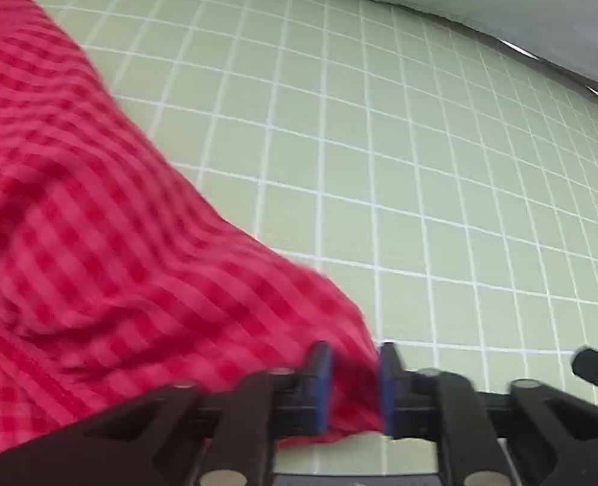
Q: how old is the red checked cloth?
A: Can't tell its age from the photo.
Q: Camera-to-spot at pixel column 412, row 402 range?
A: Roughly 9.7 cm.
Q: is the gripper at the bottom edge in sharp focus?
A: No, it's blurry
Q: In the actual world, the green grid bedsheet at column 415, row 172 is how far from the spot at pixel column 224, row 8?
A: Roughly 21.4 cm.
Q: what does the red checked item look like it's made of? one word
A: Fabric
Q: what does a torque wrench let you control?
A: How tightly a fastener is turned
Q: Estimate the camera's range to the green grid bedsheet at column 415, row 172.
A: Roughly 31.4 cm.
